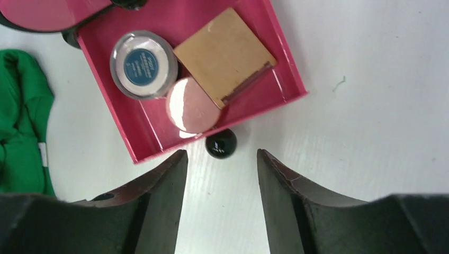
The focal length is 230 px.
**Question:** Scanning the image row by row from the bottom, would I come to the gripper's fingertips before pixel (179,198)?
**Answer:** no

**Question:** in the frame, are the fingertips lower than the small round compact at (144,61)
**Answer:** yes

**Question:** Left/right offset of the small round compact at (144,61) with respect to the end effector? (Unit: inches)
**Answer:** left 2.8

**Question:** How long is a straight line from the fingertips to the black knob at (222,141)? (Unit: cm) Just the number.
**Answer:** 5.6

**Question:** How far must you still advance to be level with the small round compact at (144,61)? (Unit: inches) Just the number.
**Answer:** 3.9

